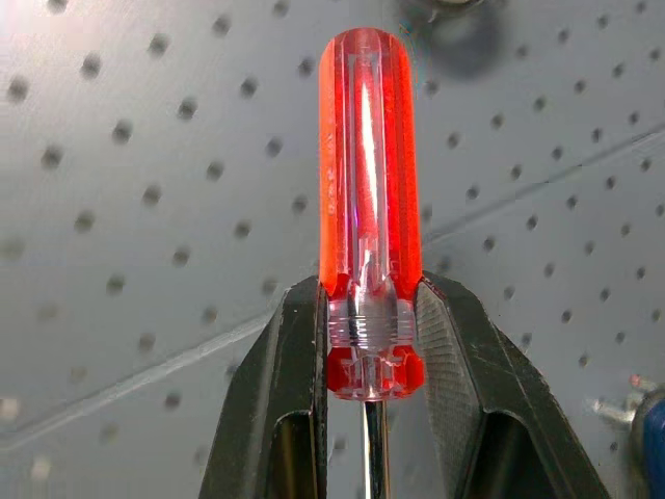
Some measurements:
Ranking the surface at (410,197) and the surface at (144,397) by depth, the farther comes out as the surface at (144,397).
The surface at (181,57) lies at roughly 6 in from the camera.
The vector from the surface at (85,158) to the surface at (99,28) has a length of 2 in.
In the real scene, the surface at (181,57) and the surface at (410,197) are separated by 4 in, point to point.
